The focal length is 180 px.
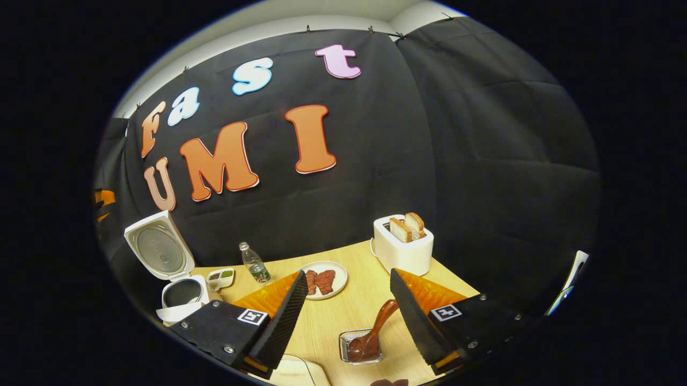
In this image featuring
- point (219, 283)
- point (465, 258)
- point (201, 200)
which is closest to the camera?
point (219, 283)

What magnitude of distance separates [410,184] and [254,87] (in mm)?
874

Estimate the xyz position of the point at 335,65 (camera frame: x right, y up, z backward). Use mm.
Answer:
(-43, 666, -560)

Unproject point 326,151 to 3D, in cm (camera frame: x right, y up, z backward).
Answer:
(-7.6, 20.1, -66.5)

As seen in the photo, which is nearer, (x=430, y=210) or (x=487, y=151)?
(x=487, y=151)

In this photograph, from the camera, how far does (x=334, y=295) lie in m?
0.437

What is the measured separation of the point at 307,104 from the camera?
0.596 m

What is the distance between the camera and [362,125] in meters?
0.665

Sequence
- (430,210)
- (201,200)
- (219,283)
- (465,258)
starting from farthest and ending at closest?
(430,210)
(465,258)
(201,200)
(219,283)

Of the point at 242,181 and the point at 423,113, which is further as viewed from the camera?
the point at 423,113

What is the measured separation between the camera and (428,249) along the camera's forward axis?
0.396 meters

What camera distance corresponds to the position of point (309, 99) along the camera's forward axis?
593 mm

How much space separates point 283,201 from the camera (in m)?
0.681

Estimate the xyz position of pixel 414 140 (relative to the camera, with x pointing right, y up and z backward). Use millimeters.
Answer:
(323, 297, -729)

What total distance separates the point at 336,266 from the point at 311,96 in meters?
0.753

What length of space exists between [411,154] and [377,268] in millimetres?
577

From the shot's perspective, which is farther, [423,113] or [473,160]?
[423,113]

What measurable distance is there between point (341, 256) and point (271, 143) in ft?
1.892

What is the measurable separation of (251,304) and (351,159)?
0.670m

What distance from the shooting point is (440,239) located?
0.804m

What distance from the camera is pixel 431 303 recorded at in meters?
0.077

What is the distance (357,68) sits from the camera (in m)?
0.584

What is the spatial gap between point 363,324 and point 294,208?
55.1 cm
